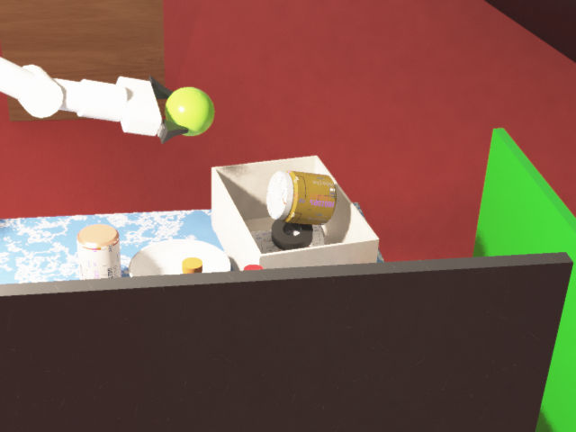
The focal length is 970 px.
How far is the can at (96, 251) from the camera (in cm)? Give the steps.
True size ≈ 6.2 cm
Opposite edges: (78, 252), (119, 250)
Size in pixels = √((119 − 78)² + (252 − 250)²) = 41 px
Distance = focal length × true size / size in pixels = 970 × 6.2 / 41 = 146.7 cm
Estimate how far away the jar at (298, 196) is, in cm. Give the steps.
True size ≈ 11.8 cm
Opposite edges: (267, 194), (336, 200)
Size in pixels = √((336 − 267)² + (200 − 194)²) = 69 px
Distance = focal length × true size / size in pixels = 970 × 11.8 / 69 = 165.9 cm
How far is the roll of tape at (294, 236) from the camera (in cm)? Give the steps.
True size ≈ 6.9 cm
Opposite edges: (271, 233), (311, 239)
Size in pixels = √((311 − 271)² + (239 − 233)²) = 40 px
Distance = focal length × true size / size in pixels = 970 × 6.9 / 40 = 167.3 cm
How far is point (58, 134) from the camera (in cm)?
400.0
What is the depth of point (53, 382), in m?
0.974
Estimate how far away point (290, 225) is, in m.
1.676
